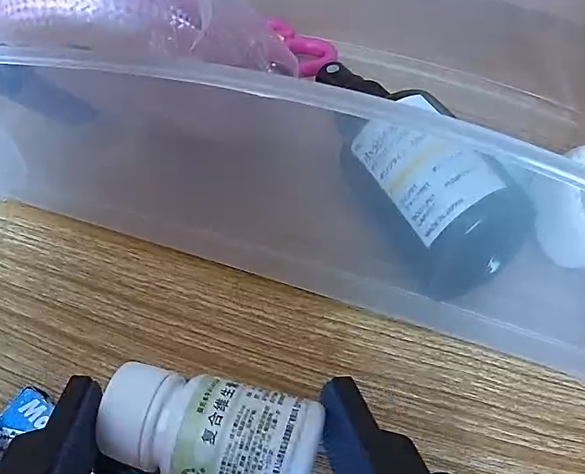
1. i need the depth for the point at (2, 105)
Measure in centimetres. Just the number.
12.5
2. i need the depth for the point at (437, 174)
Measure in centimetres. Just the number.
10.1
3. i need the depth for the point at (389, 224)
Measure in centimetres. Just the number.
11.8
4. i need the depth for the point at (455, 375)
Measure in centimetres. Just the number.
13.9
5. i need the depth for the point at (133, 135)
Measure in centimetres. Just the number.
12.1
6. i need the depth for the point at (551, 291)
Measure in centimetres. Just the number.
11.5
